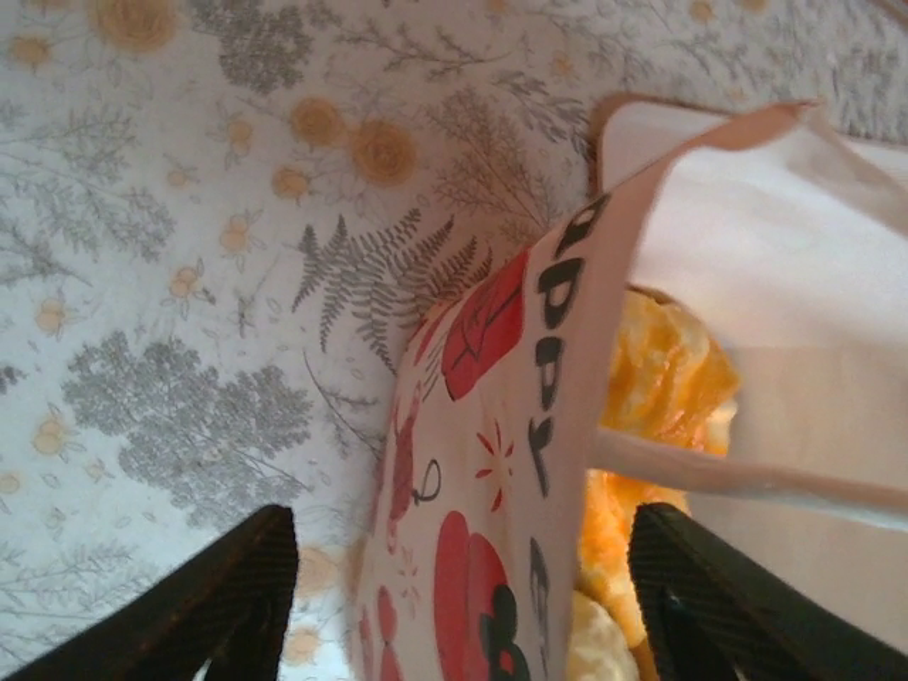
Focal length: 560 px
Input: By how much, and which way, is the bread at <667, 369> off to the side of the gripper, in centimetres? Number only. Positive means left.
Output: -5.3
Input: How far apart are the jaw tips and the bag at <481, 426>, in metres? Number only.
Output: 0.045
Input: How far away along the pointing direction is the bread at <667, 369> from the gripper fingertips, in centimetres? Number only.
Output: 5.5
